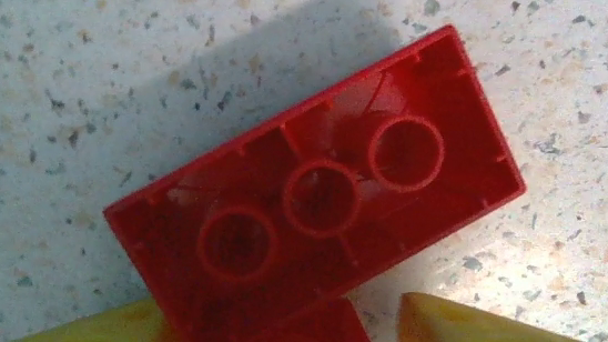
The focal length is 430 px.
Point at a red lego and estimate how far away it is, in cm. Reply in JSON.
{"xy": [403, 130], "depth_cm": 7.4}
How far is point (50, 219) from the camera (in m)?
0.090
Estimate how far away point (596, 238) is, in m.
0.101
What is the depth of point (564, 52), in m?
0.095
